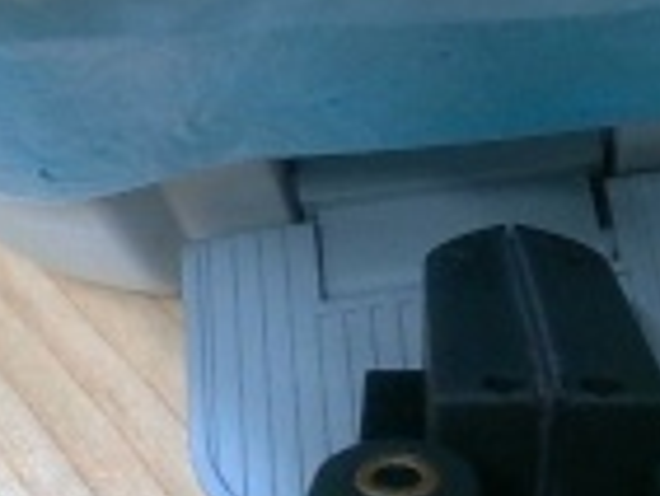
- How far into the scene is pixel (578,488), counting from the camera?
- Around 7.4 centimeters
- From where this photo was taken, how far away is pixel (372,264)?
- Around 9.8 centimeters
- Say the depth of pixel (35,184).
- Around 10.5 centimeters
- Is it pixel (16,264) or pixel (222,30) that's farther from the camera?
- Pixel (16,264)
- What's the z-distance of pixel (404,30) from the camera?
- Around 8.9 centimeters
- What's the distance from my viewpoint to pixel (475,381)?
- Around 7.6 centimeters
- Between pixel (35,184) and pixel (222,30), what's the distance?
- Around 2.9 centimeters
